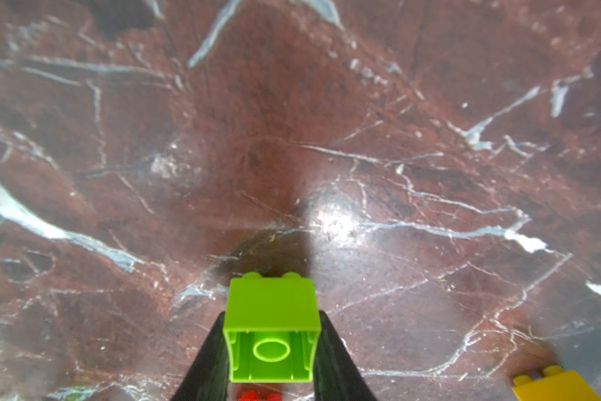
How wide must the gripper open to fit around the lime-green brick? I need it in cm. Tell me briefly. Approximately 3.1 cm.
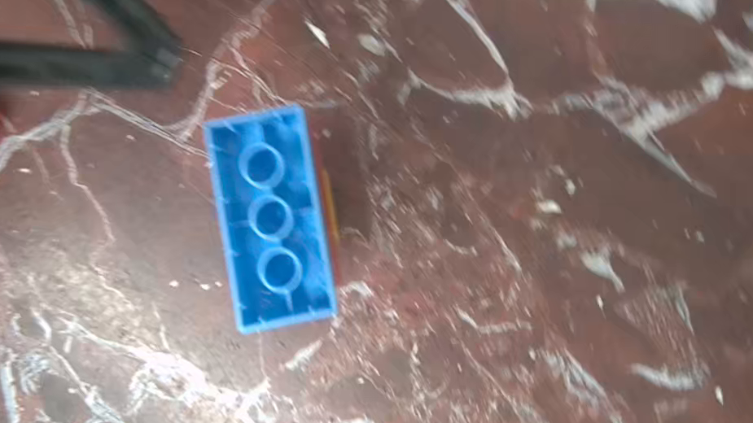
How wide must the gripper open to fit around the blue brick? I need it in cm. Tell me briefly. Approximately 3.5 cm.
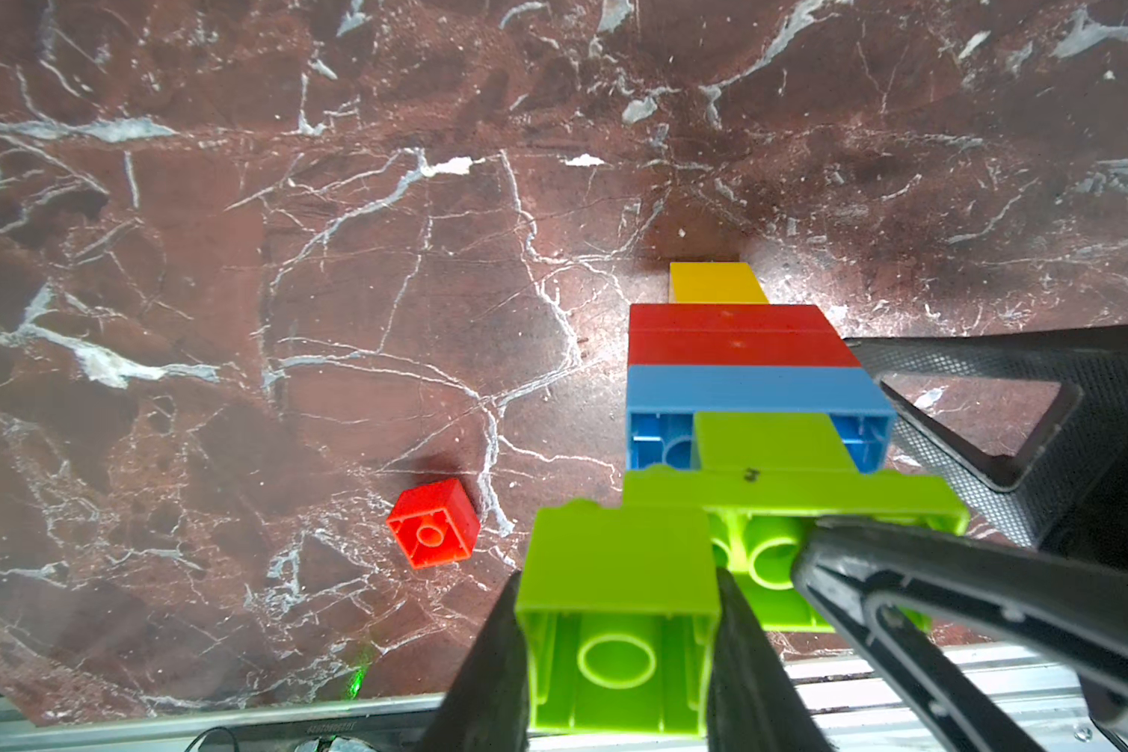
How wide must the gripper open to fit around the red lego brick at column 433, row 522? I need it in cm. Tell me briefly. Approximately 3.9 cm.
